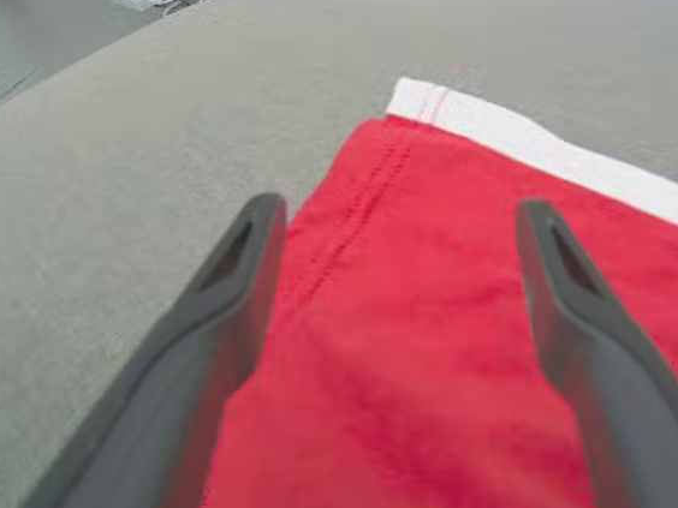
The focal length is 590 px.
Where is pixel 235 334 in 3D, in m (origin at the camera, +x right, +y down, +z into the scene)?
(-0.014, 0.011, 0.088)

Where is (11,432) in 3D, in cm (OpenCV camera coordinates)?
(-11.7, 6.3, 23.2)

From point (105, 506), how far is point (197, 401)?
1.5 cm

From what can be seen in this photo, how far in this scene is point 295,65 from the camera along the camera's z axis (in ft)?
1.272

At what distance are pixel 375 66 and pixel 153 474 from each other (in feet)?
1.070

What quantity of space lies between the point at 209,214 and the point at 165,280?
0.041m

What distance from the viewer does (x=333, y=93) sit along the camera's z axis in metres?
0.346

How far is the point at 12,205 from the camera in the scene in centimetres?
34.7

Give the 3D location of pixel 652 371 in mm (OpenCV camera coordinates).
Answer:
(37, 14, 69)

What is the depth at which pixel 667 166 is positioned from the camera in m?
0.233

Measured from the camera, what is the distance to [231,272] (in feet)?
0.310

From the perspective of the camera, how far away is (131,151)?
13.89 inches

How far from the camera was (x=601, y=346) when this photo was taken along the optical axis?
0.073 m

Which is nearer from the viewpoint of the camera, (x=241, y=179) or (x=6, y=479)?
(x=6, y=479)

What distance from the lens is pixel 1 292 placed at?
0.960 feet

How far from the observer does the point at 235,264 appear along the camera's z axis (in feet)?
0.315

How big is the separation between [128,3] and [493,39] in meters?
1.640

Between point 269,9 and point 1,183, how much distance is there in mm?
239

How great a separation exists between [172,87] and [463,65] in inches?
7.81
